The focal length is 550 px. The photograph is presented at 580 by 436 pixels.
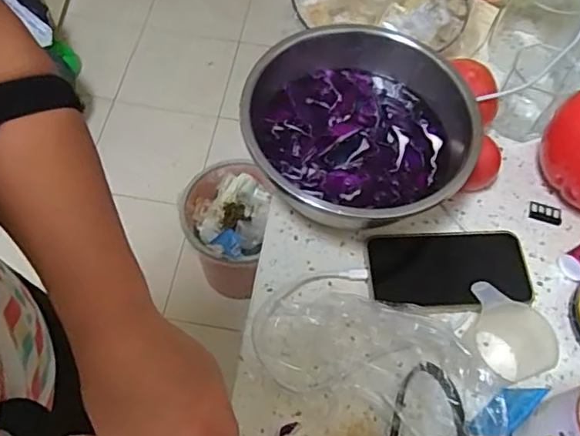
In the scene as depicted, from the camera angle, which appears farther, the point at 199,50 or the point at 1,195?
the point at 199,50

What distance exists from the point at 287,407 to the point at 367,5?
0.447m

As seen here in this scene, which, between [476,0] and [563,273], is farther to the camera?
[476,0]

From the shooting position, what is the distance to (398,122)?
0.552 metres

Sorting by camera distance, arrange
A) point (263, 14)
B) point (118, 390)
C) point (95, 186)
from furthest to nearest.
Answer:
point (263, 14)
point (95, 186)
point (118, 390)

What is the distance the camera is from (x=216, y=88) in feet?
5.441

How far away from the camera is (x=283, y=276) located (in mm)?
511

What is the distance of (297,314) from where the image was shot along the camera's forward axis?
0.495 metres

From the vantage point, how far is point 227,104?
64.98 inches

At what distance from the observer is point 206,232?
111.2cm

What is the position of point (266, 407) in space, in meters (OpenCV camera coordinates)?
(-0.019, 0.157, 0.455)

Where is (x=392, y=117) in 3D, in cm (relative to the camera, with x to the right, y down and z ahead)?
(10.3, -10.1, 55.5)

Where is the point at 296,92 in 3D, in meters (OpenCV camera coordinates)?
(0.006, -0.128, 0.565)

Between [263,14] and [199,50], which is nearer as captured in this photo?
[199,50]

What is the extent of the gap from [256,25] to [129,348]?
193.9cm

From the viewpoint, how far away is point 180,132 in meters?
1.554

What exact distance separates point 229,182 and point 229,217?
0.309ft

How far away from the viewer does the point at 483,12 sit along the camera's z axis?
64.6cm

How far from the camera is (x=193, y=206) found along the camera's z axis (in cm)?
113.3

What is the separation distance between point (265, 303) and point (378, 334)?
10.5 cm

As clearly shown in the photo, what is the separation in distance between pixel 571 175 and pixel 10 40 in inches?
19.34

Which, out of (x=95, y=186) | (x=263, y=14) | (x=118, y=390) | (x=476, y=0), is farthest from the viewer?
(x=263, y=14)

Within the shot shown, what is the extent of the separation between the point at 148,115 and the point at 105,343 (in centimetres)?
136.0
